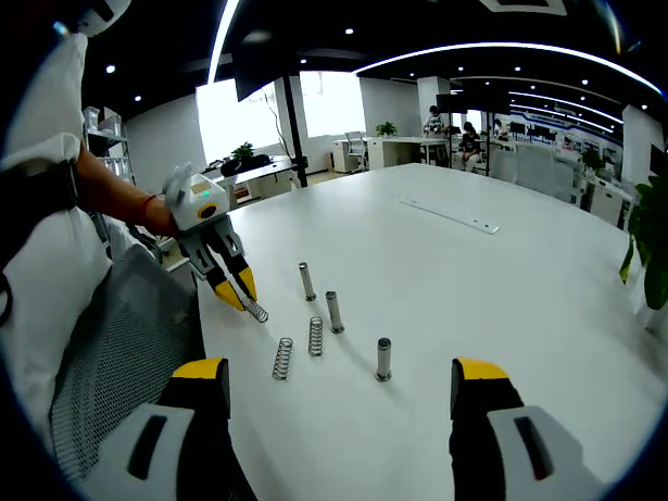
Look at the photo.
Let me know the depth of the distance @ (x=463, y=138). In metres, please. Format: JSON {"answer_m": 3.416}
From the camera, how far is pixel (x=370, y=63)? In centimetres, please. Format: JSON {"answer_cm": 382.4}
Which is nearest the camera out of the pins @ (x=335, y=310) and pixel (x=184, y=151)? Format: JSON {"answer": "pins @ (x=335, y=310)"}
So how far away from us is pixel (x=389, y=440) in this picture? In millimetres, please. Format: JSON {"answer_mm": 146}
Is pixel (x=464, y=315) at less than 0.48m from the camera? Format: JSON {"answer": true}
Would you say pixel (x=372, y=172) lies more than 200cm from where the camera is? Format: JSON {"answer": false}
